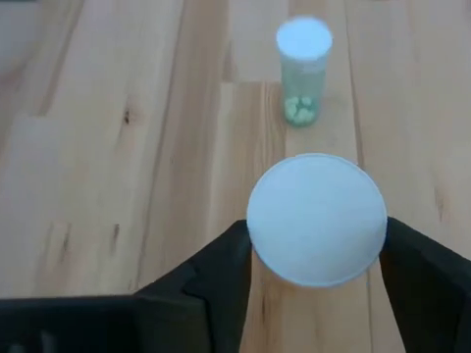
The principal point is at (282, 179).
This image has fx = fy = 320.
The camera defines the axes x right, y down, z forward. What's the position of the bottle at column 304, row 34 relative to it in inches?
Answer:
(0.4, -2.7, 5.9)
